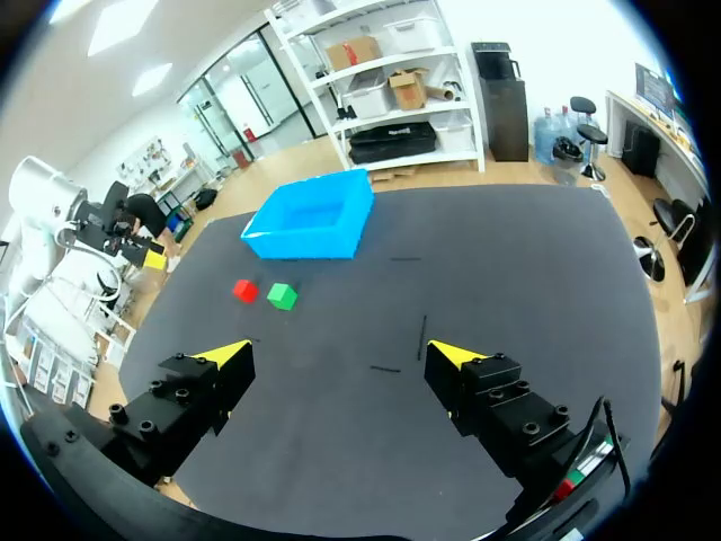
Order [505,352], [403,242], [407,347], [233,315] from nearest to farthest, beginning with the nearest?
[505,352] < [407,347] < [403,242] < [233,315]

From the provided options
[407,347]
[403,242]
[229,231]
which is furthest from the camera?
[229,231]

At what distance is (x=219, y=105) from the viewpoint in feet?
10.726

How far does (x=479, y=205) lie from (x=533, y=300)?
19.6cm

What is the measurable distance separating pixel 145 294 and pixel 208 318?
2966 millimetres

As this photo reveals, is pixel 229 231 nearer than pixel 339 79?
Yes

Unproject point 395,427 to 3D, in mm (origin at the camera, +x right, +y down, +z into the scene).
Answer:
(50, 172, 202)

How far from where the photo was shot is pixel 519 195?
33.3 cm

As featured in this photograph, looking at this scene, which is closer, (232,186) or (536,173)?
(536,173)

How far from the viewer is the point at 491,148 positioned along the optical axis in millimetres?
1525

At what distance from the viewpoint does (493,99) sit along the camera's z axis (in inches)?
45.58

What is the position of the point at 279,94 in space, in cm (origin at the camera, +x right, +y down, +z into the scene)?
(-109.5, -273.7, 305.5)

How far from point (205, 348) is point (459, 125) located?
186.7cm

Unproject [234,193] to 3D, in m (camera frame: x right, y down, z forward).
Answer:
(-1.682, -1.037, 3.185)

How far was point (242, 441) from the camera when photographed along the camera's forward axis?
235mm

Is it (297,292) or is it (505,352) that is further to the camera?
(297,292)

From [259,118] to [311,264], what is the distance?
4.210 m

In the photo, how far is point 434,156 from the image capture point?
162.0 centimetres

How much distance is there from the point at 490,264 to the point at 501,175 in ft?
5.325

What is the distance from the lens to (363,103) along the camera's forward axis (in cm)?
138.0

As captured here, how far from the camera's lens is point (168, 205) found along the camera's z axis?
298.1cm

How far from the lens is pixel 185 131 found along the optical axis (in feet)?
10.939

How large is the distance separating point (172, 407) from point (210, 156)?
5071mm
